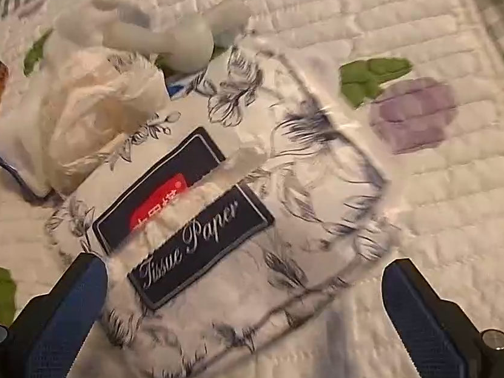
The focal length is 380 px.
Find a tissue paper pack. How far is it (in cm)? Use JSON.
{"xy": [222, 222], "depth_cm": 10.3}
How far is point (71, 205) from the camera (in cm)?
12.6
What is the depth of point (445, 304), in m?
0.078
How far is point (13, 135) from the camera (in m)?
0.191
